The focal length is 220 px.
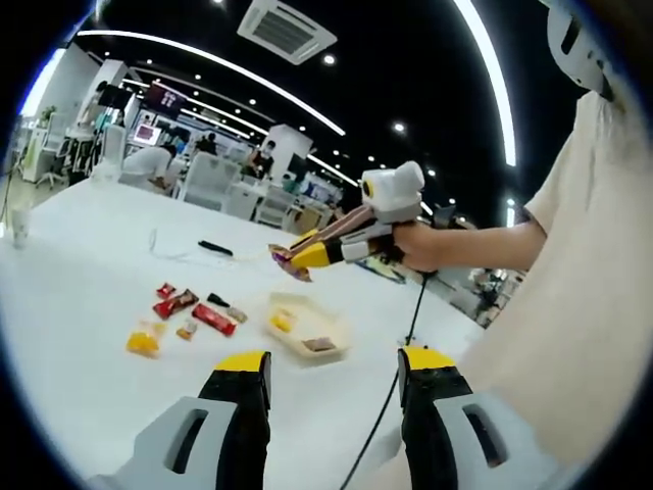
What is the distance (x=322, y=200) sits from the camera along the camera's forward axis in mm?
5253

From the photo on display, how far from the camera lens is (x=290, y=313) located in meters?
0.48

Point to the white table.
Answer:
(71, 306)

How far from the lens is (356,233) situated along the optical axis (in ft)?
0.90

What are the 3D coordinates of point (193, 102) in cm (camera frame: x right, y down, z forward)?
(-382.0, -410.2, 404.6)

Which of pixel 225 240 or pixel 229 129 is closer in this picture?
pixel 225 240

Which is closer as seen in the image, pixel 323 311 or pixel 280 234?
pixel 323 311

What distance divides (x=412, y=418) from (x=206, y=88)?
239.72 inches

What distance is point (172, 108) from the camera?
1.67 m

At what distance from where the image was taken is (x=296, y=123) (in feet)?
16.35

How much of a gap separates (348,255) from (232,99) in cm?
582.6

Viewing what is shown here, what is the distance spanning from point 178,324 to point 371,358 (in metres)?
0.42

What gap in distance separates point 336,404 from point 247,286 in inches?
14.08

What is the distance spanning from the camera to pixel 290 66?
8.799 feet

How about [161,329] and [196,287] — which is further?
[196,287]

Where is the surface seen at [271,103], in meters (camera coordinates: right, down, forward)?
(-1.512, -3.764, 4.492)

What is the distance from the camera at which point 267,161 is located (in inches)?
149.91

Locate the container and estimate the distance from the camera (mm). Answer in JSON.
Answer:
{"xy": [306, 332], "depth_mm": 446}

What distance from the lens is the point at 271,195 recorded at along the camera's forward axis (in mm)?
3001
